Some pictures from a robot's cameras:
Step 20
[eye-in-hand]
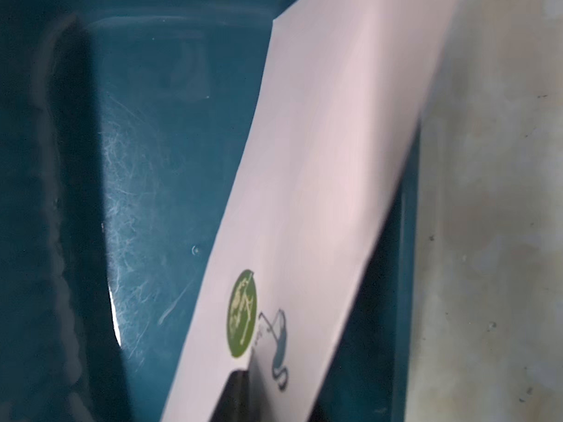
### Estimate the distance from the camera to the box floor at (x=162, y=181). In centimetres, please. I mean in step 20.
15.2

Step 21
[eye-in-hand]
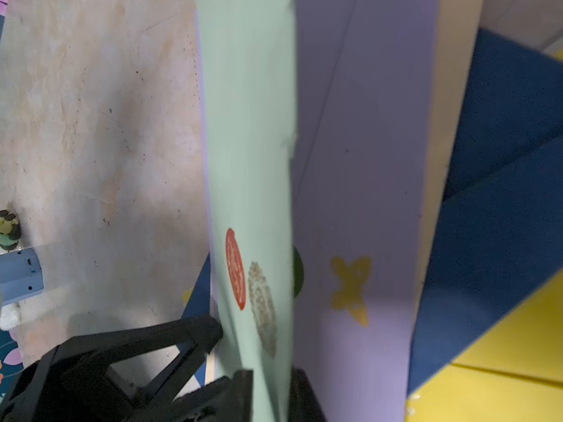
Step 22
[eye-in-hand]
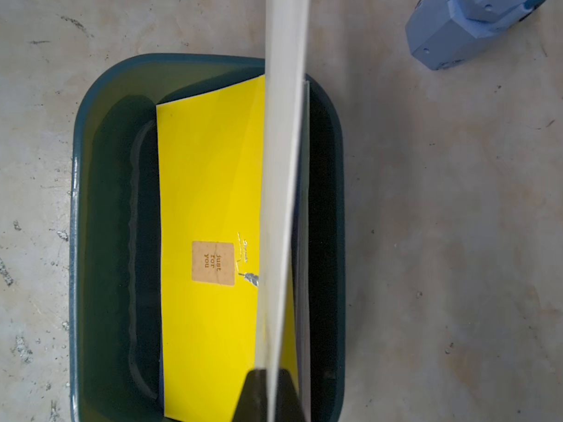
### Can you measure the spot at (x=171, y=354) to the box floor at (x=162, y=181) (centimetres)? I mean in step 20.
9.0

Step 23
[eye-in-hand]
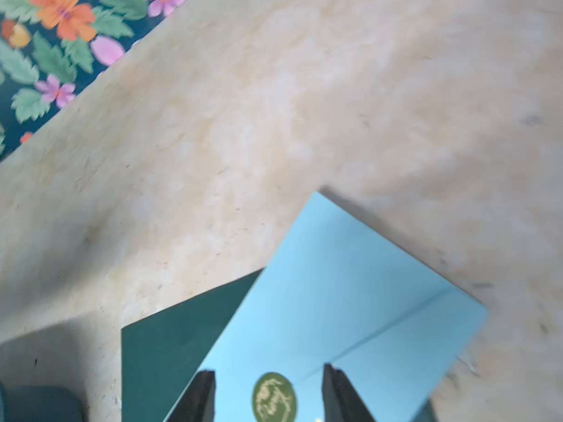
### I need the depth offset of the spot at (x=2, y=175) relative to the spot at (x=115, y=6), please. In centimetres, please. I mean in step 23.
12.0

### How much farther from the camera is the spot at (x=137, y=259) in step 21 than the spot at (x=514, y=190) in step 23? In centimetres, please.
6.7

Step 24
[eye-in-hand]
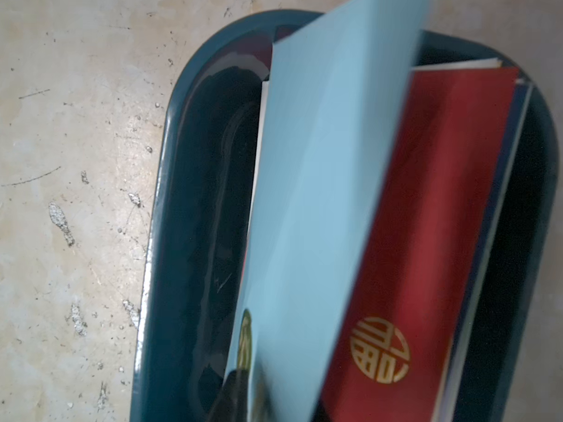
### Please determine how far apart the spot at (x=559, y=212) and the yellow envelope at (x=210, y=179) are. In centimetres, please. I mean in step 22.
33.3

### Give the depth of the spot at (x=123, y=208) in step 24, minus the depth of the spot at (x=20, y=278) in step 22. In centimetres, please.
-3.3

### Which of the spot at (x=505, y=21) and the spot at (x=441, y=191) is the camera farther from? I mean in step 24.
spot at (x=505, y=21)

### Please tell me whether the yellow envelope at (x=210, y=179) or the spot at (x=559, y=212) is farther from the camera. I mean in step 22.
spot at (x=559, y=212)

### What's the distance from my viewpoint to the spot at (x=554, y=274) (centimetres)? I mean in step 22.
31.7

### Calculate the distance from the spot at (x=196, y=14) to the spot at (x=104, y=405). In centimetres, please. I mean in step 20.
19.8

